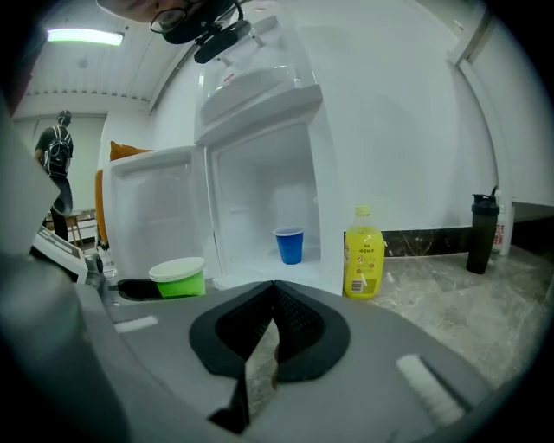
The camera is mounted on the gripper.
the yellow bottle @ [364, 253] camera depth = 20.2 centimeters.
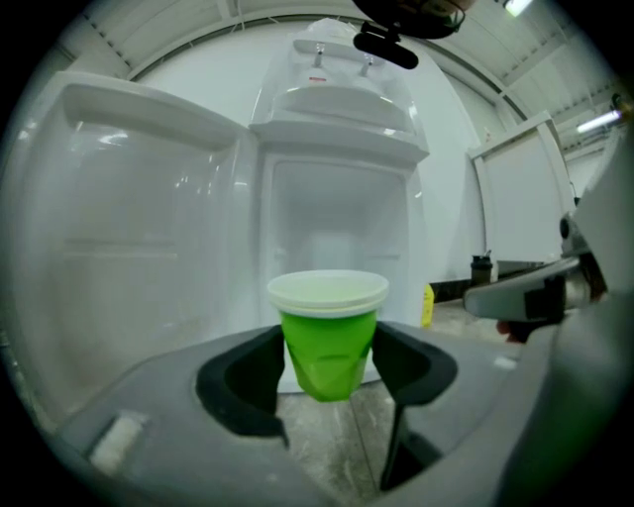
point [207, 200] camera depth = 14.8 centimeters.
